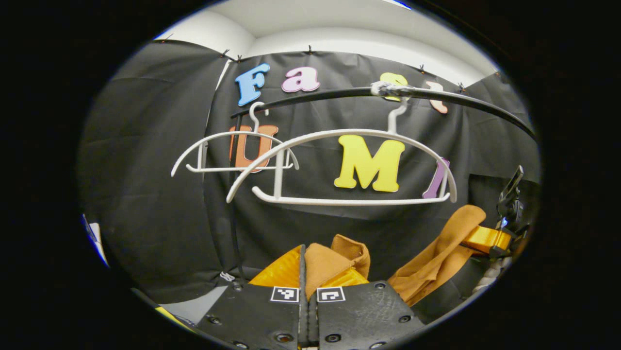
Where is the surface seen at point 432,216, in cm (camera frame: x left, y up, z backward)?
(-65.6, -23.5, -61.8)

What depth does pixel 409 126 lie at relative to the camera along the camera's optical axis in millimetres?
622

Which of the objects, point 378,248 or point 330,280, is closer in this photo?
point 330,280

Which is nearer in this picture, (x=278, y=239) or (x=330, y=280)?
(x=330, y=280)

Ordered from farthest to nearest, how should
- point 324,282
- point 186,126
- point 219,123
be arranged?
1. point 219,123
2. point 186,126
3. point 324,282

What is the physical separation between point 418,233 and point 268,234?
83.1cm

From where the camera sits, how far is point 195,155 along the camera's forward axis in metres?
0.688

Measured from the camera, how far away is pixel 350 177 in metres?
0.710

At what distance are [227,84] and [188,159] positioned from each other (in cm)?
58.6

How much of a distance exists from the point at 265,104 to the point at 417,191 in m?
0.770

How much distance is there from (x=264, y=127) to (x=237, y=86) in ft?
1.299

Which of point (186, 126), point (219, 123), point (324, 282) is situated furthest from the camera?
point (219, 123)

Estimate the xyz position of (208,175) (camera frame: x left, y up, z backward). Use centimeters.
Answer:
(59.2, 1.5, -76.6)

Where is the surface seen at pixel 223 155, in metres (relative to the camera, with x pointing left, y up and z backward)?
(0.505, 0.146, -0.793)

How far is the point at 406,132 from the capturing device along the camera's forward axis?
0.630 metres

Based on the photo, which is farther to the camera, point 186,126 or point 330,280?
point 186,126

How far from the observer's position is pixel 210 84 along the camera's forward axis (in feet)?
2.095

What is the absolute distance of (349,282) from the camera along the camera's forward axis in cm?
7.4

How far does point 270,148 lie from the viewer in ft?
2.507

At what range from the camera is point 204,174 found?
0.751m

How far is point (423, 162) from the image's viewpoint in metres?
0.622

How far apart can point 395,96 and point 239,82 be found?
95.5cm

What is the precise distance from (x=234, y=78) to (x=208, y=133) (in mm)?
437
